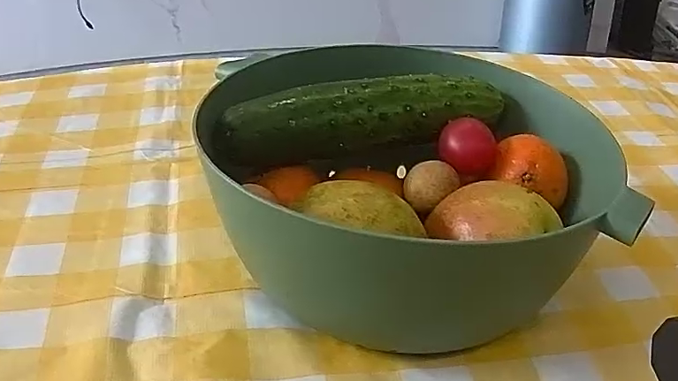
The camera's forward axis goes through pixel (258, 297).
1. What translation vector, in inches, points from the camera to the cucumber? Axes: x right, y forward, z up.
(2.0, 12.1, 3.2)
